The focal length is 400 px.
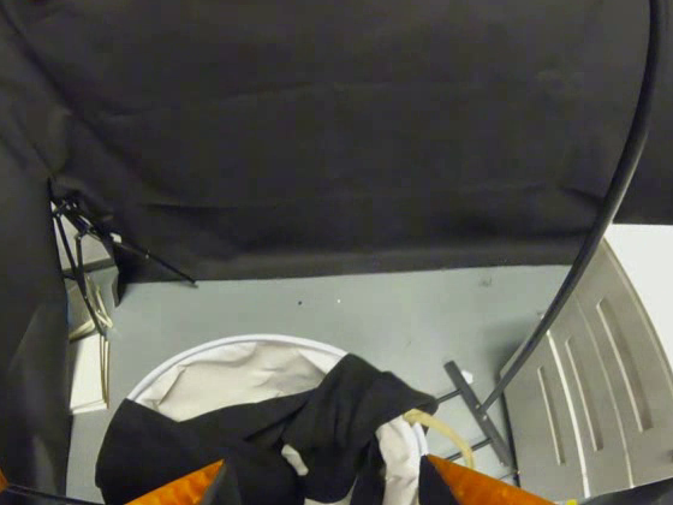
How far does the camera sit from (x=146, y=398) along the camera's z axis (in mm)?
416

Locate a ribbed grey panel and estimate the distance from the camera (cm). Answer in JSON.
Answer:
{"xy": [603, 392], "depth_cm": 46.6}

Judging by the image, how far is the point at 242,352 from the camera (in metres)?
0.527

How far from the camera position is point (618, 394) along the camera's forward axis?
42.4 cm

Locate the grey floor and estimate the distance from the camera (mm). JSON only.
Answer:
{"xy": [411, 314], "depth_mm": 1171}

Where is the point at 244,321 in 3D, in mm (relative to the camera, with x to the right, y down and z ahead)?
(-289, 244, 1162)

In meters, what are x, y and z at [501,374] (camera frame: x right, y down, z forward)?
(0.476, 0.379, 0.965)

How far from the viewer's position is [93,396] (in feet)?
3.088

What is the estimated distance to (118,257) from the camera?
1.147m

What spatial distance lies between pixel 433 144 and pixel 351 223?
352 mm

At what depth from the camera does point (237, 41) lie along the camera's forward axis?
2.160ft

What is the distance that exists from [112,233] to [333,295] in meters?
0.752

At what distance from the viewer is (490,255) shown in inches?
48.91

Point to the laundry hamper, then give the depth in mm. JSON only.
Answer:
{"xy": [171, 374], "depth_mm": 457}

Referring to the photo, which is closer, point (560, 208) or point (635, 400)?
point (635, 400)

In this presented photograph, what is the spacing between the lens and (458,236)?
46.54 inches

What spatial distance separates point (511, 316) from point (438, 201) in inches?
19.68

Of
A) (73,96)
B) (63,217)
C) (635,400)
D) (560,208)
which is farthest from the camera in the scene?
(560,208)

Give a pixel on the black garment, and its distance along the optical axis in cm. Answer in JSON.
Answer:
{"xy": [279, 434], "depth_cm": 49.2}

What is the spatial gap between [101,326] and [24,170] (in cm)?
66.6
